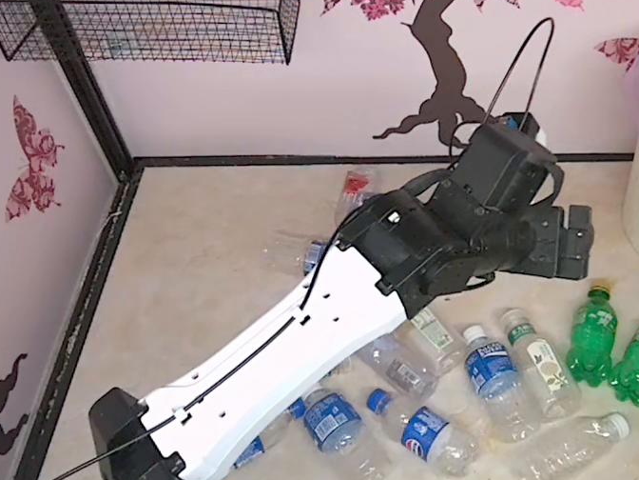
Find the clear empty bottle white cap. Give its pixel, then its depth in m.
(570, 444), 0.893 m
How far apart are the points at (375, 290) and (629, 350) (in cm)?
59.6
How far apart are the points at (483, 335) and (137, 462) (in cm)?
55.8
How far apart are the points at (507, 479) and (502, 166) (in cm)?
52.7
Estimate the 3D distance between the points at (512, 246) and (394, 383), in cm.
40.2
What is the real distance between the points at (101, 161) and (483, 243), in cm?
91.7
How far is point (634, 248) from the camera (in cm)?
111.4
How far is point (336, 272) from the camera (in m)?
0.47
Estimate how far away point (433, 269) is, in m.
0.48
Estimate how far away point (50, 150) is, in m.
1.05
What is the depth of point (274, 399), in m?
0.46
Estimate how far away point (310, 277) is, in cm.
47.9
